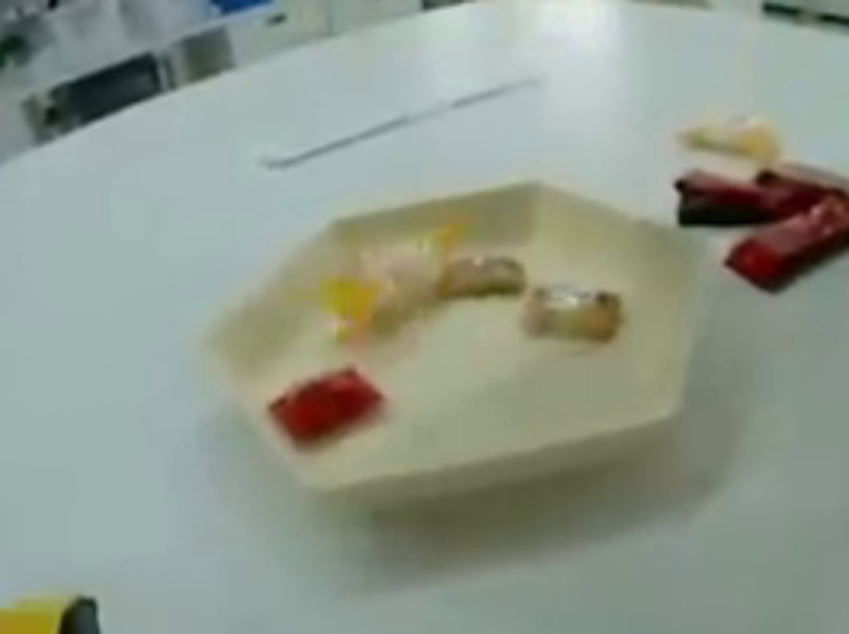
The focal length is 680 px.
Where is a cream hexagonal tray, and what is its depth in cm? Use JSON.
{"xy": [469, 433], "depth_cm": 25.3}
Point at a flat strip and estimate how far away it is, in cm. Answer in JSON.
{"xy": [398, 120], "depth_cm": 62.2}
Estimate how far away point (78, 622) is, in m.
0.083
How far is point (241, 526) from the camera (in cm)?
23.0
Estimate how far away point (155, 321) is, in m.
0.364
